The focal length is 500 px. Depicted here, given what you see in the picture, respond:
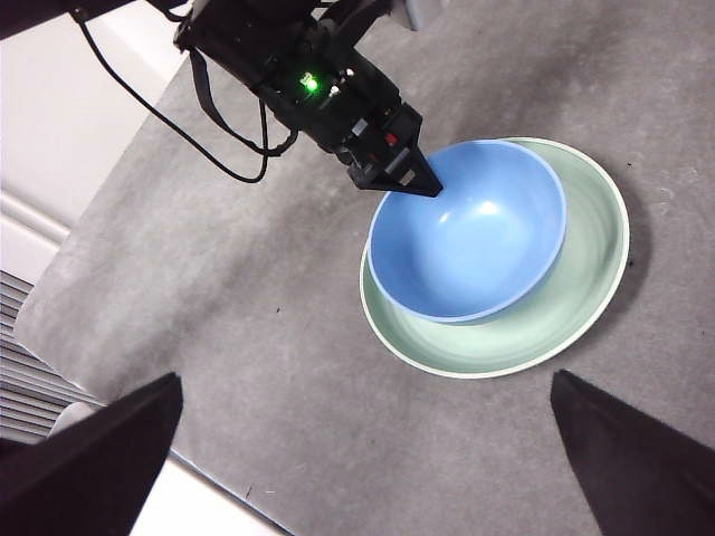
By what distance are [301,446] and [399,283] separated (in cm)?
15.1

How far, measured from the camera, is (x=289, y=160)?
0.580 m

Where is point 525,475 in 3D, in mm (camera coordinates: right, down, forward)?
(97, 127, 308)

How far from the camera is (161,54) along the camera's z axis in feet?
4.636

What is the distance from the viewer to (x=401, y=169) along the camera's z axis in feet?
1.164

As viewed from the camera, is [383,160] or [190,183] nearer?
[383,160]

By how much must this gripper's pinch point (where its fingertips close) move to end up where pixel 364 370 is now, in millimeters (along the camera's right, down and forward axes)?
(-2, 53, 276)

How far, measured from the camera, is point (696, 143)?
35.3 centimetres

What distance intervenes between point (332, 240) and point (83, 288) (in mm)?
398

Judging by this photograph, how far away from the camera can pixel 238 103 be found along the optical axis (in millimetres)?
704

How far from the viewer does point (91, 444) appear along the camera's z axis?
0.290 ft

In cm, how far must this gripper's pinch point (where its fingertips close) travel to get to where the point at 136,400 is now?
5.2

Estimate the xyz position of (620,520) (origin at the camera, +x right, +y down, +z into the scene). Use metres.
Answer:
(0.048, 0.048, 0.095)

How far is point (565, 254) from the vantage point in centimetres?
36.0

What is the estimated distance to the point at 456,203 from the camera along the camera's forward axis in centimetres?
40.3

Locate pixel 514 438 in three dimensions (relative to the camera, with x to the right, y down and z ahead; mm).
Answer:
(94, 109, 322)

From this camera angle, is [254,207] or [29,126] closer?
[254,207]

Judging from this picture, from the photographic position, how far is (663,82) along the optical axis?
1.274 ft

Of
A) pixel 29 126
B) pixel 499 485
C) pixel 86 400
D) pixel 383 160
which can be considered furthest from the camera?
pixel 29 126

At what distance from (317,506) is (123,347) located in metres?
0.324

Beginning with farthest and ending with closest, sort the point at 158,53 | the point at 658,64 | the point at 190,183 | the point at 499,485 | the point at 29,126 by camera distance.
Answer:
the point at 158,53 > the point at 29,126 > the point at 190,183 > the point at 658,64 > the point at 499,485

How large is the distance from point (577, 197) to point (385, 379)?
198mm

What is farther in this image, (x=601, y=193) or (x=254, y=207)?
(x=254, y=207)

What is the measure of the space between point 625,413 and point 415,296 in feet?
0.904

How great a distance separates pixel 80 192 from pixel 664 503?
1.577 meters

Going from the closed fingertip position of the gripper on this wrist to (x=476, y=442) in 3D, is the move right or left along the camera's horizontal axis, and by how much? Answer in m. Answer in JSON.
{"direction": "right", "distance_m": 0.071}

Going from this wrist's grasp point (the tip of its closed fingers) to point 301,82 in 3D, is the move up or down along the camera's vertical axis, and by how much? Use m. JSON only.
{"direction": "up", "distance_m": 0.141}
